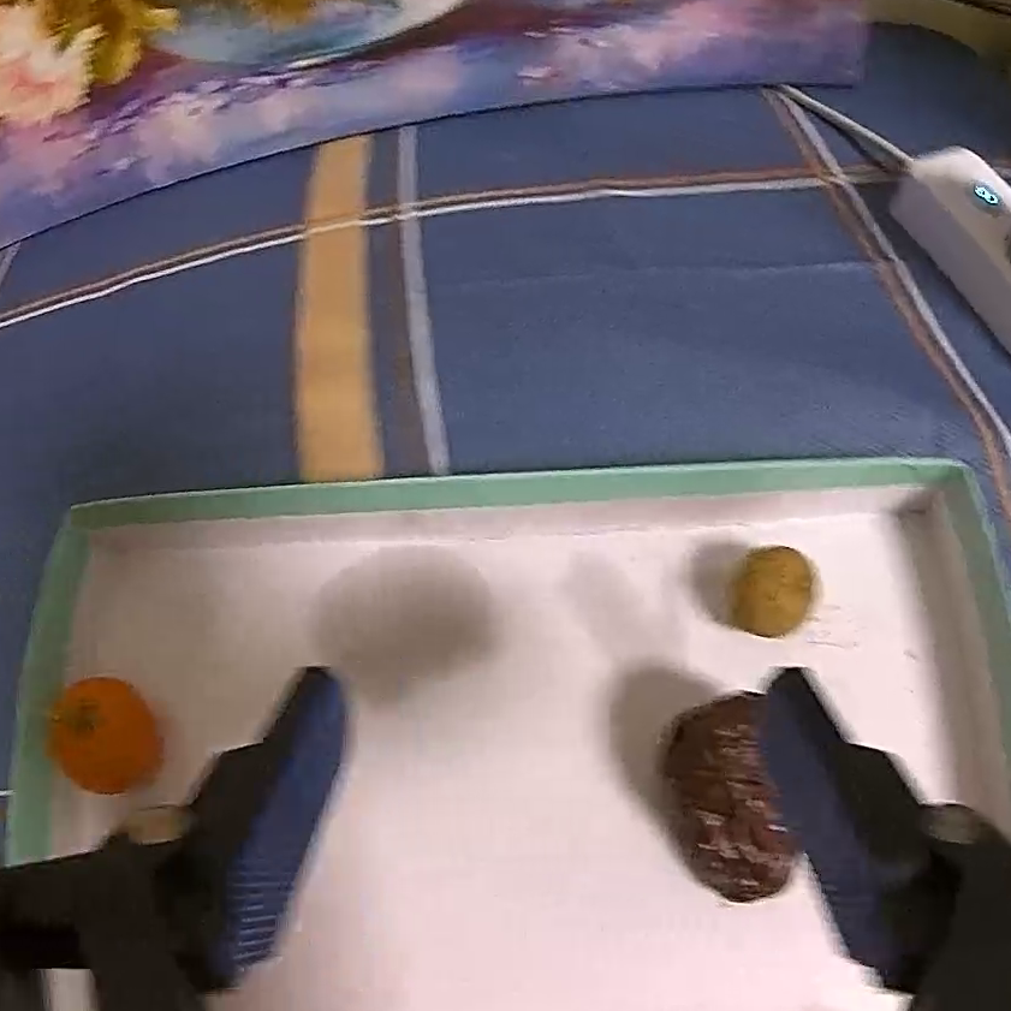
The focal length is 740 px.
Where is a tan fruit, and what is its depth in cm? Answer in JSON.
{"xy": [775, 588], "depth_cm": 19.6}
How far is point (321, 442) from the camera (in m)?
0.24
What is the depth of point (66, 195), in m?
0.31
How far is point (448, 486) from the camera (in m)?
0.21
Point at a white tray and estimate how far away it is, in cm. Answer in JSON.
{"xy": [503, 487], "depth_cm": 21.1}
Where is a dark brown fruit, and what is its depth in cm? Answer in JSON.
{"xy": [727, 800], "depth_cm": 16.4}
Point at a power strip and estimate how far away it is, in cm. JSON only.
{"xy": [1010, 275], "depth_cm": 24.6}
